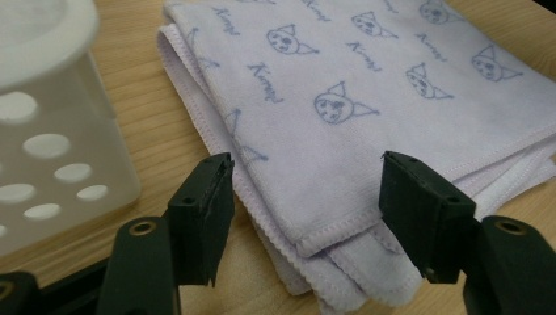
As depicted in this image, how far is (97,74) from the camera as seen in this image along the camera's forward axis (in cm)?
6.7

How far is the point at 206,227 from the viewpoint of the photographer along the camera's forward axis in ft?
0.232

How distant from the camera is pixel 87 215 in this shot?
11.0cm

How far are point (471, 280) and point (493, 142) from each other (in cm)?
10.6

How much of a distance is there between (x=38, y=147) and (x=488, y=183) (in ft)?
0.583

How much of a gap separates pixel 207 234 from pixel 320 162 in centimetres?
6.2

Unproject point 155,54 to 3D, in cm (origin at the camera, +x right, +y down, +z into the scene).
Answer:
(-7.6, -6.4, 17.5)

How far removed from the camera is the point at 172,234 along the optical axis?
0.068 m

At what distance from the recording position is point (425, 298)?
0.387 feet

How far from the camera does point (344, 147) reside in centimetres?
12.5

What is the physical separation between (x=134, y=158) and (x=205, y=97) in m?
0.044

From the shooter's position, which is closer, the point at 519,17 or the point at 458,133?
the point at 458,133

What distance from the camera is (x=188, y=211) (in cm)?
6.6

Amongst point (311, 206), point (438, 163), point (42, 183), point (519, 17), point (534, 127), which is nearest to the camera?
point (42, 183)

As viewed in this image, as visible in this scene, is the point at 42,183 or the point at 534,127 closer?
the point at 42,183

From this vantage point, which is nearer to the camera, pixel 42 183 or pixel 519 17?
pixel 42 183

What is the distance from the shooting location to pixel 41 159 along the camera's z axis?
0.250 ft

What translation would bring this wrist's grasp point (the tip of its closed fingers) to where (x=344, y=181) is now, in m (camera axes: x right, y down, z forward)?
(0.017, 0.002, 0.002)

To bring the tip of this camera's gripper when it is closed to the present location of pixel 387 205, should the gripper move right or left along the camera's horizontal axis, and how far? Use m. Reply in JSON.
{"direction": "right", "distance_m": 0.025}

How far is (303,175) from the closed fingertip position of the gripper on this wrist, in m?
0.002

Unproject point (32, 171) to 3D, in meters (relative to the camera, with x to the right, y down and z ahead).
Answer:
(-0.068, 0.004, 0.078)

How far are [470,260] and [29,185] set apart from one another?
12.0 cm

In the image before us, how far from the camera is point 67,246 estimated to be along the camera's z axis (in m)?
0.110

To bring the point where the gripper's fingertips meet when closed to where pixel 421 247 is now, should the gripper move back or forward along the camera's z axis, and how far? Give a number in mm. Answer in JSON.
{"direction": "back", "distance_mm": 40}

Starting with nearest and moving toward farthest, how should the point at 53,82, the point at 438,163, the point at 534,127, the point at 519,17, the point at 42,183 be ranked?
the point at 53,82
the point at 42,183
the point at 438,163
the point at 534,127
the point at 519,17

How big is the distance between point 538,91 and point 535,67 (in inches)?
3.87

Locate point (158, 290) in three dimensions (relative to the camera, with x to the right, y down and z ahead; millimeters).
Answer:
(-21, 23, 49)
